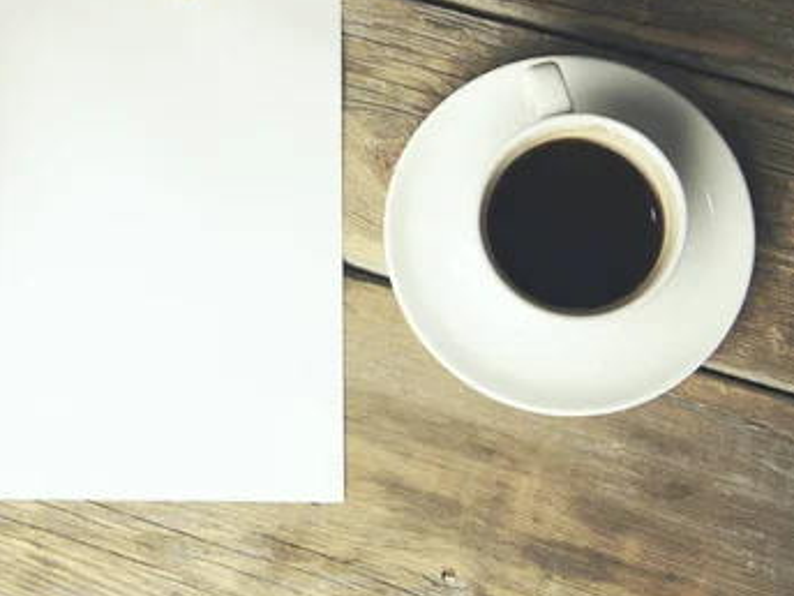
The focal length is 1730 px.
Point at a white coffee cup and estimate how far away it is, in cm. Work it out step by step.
Location: (603, 135)
Opposite edges: (525, 72), (668, 280)
Span in the image = √((668 − 525)² + (280 − 72)²) = 252 px
Physical span ≈ 8.9 cm
Depth = focal length × physical span / span in the image = 1730 × 8.9 / 252 = 61.1 cm
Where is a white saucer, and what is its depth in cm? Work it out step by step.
Location: (534, 333)
Opposite edges: (386, 218), (746, 287)
Span in the image = √((746 − 386)² + (287 − 218)²) = 367 px
Physical span ≈ 13.7 cm
Depth = focal length × physical span / span in the image = 1730 × 13.7 / 367 = 64.6 cm
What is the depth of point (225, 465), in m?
0.666
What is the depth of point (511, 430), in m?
0.667
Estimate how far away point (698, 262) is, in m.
0.645
